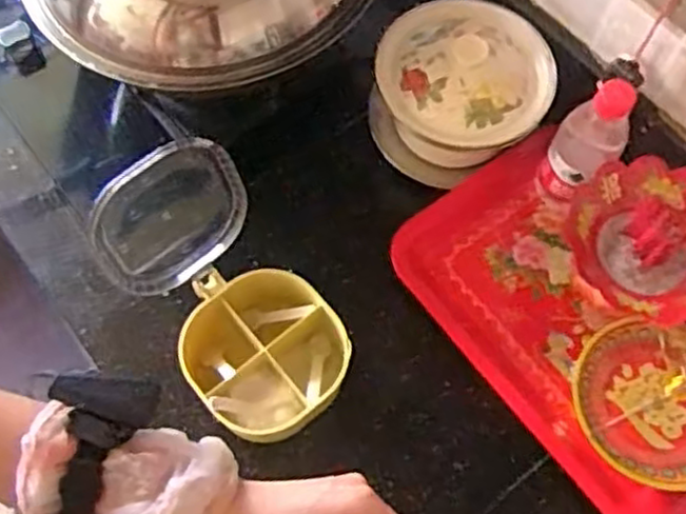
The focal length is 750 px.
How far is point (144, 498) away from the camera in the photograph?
0.480 metres

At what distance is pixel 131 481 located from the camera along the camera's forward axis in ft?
1.577

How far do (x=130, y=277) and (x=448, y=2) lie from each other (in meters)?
0.453

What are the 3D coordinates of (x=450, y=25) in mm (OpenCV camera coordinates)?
(114, -246, 811)

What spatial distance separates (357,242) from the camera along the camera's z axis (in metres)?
0.824

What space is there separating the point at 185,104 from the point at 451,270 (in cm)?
35.0

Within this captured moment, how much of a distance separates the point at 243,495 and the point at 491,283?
390 millimetres

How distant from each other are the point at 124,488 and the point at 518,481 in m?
0.390

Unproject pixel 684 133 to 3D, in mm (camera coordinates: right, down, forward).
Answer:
(332, -121, 753)

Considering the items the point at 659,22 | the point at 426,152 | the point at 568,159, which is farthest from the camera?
the point at 426,152

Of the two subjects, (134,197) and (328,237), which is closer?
(134,197)

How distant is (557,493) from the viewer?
71.2cm

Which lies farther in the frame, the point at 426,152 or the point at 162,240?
the point at 426,152

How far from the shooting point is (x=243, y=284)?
71.3cm

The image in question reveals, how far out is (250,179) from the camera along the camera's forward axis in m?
0.861

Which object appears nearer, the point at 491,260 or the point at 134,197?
the point at 134,197

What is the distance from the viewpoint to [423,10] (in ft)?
2.698

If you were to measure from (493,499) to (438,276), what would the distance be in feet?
0.740

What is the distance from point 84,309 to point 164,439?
1.054 ft

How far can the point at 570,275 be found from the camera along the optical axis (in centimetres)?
79.9

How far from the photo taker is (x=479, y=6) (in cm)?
81.2

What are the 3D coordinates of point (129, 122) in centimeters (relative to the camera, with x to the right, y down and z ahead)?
(-30.8, -19.4, 107.4)

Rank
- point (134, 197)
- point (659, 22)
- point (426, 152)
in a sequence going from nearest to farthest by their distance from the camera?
point (134, 197)
point (659, 22)
point (426, 152)
